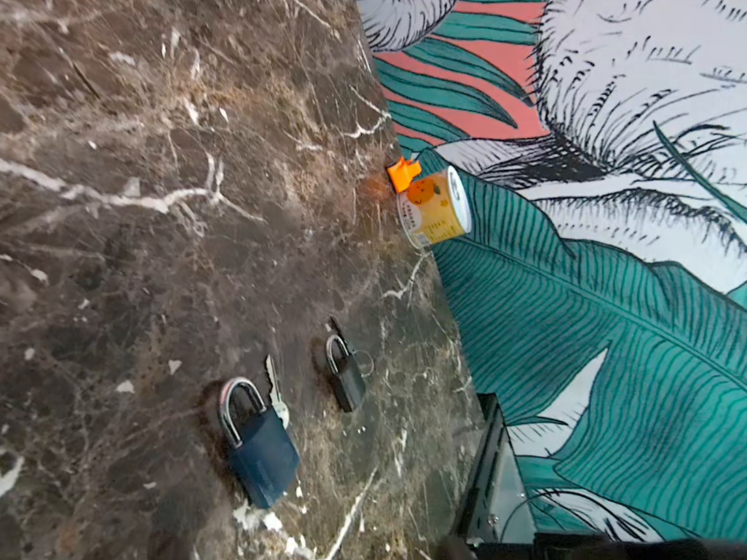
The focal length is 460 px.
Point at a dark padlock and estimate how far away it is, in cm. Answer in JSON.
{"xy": [262, 454], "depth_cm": 23.6}
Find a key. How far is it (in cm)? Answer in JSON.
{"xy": [276, 391], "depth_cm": 27.8}
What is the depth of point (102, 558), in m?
0.17
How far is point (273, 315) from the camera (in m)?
0.29
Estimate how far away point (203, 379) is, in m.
0.23
